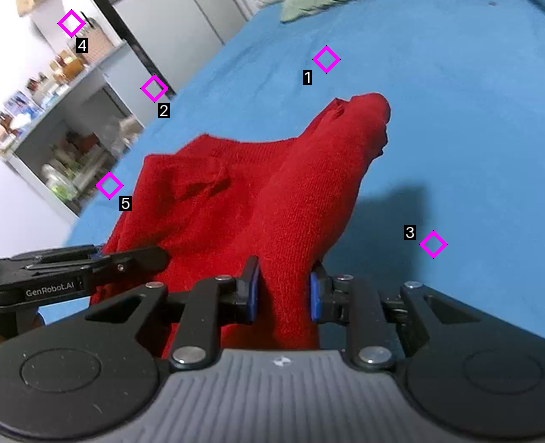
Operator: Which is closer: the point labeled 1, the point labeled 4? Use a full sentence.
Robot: In the comparison between the point labeled 1 and the point labeled 4, the closer to the camera is the point labeled 1.
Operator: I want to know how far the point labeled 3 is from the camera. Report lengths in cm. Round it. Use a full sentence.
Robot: The point labeled 3 is at a depth of 27 cm.
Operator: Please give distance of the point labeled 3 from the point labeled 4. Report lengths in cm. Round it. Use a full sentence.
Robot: From the point labeled 3 to the point labeled 4 it is 163 cm.
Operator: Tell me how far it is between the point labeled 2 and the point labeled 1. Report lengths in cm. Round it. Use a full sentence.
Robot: A straight line from the point labeled 2 to the point labeled 1 would be 87 cm long.
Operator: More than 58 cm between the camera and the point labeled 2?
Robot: yes
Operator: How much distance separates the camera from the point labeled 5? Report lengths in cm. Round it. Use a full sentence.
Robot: The point labeled 5 appears at a camera distance of 74 cm.
